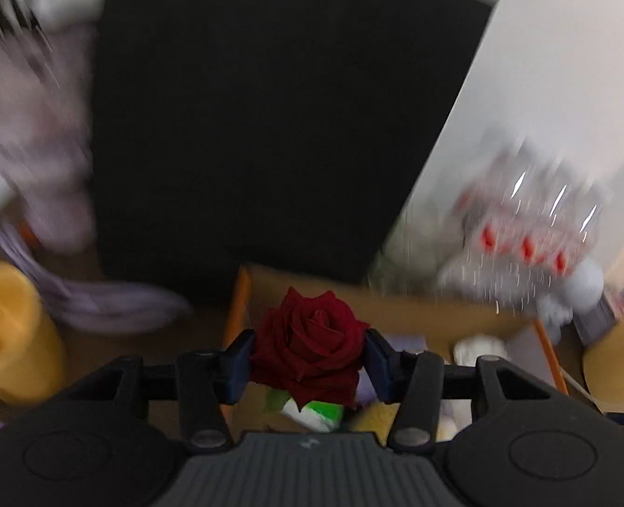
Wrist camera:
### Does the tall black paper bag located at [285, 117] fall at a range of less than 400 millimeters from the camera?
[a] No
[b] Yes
[b] Yes

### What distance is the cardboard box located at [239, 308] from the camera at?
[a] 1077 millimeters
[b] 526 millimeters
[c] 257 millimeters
[c] 257 millimeters

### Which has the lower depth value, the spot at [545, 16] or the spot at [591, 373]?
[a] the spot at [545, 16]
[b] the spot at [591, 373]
[a] the spot at [545, 16]

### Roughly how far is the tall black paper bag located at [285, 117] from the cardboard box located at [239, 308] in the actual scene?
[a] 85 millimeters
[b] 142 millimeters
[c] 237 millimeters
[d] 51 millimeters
[b] 142 millimeters

